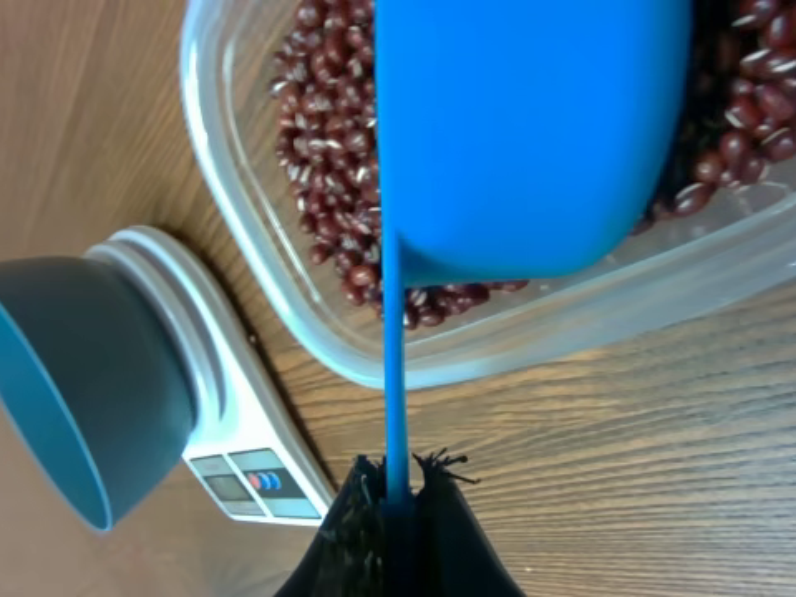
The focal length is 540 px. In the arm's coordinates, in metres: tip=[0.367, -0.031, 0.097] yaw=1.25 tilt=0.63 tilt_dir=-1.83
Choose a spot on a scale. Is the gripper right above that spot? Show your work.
Scale: at (249, 458)
Spot straight below the gripper: (617, 285)
Gap right in the picture ≈ -0.199 m
Gap up in the picture ≈ -0.174 m
Picture right, in the arm's axes = (cos(yaw), sin(yaw)) = (cos(1.25), sin(1.25)) = (0.315, 0.949)
Picture up, in the arm's axes = (-sin(yaw), cos(yaw)) = (-0.949, 0.315)
Move = gap right · picture right + gap up · picture up = -0.199 · (0.315, 0.949) + (-0.174) · (-0.949, 0.315) = (0.102, -0.244) m
Target = tip + move = (0.367, -0.031) + (0.102, -0.244) = (0.469, -0.275) m
Distance to move = √(0.102² + (-0.244)²) = 0.264 m
Lined up (within 0.02 m)? 0.264 ≥ 0.02, so no
